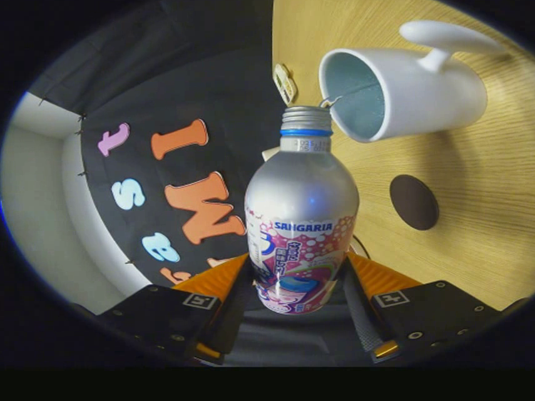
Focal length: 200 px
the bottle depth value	92 millimetres
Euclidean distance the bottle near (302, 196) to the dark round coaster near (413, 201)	176 millimetres
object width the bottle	58 millimetres
